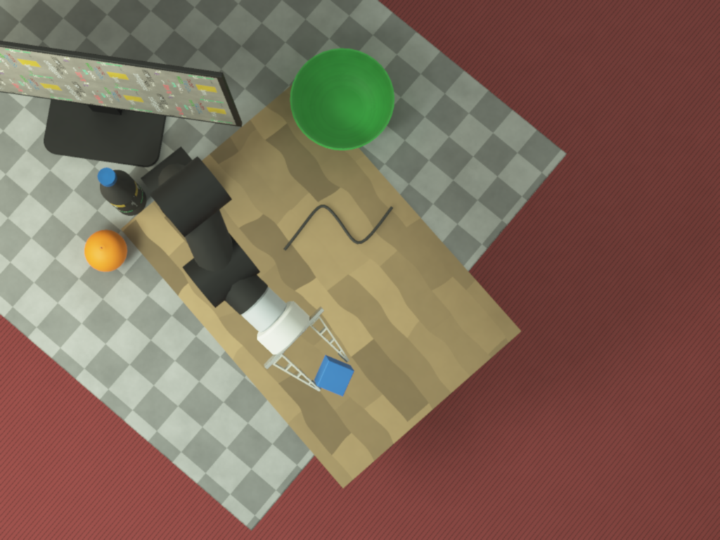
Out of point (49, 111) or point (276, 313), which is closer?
point (276, 313)

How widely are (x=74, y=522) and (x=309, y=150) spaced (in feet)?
3.62

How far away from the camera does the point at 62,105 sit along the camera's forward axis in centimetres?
237.9

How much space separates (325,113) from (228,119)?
0.740 feet

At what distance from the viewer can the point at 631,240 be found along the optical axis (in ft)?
9.74

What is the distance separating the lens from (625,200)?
297.9cm

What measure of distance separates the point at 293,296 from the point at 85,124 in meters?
0.51

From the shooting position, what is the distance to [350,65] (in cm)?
236.6

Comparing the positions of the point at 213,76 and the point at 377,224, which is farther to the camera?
the point at 377,224

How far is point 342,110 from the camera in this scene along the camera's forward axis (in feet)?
7.82

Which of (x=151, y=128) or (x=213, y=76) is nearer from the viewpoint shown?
(x=213, y=76)

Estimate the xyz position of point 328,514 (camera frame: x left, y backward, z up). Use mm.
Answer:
(72, -2891, -560)

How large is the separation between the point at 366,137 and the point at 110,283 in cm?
54.9

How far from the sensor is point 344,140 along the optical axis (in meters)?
2.36

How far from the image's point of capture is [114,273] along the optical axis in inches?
92.54

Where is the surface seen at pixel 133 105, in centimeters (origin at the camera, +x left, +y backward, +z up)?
(40.0, -223.5, 29.1)

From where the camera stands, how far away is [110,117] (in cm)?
237.6
